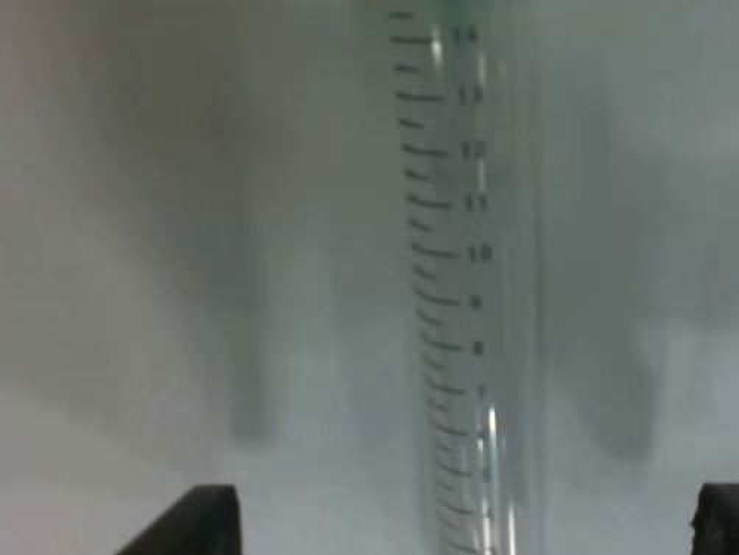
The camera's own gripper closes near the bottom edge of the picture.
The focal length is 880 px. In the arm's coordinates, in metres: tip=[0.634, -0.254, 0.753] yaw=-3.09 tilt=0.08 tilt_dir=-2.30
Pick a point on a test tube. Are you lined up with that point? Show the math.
Test tube: at (465, 334)
Going straight down, the gripper lands at: (451, 455)
Gap right in the picture ≈ 0.002 m
Gap up in the picture ≈ 0.021 m
Picture right, in the arm's axes = (cos(yaw), sin(yaw)) = (cos(-3.09), sin(-3.09)) = (-0.999, -0.052)
Picture up, in the arm's axes = (-sin(yaw), cos(yaw)) = (0.052, -0.999)
Move = gap right × picture right + gap up × picture up = 0.002 × (-0.999, -0.052) + 0.021 × (0.052, -0.999) = (-0.001, -0.021) m
Target = tip + move = (0.634, -0.254) + (-0.001, -0.021) = (0.633, -0.275) m
Distance to move = √((-0.001)² + (-0.021)²) = 0.021 m
Lined up (within 0.02 m)? 0.021 ≥ 0.02, so no
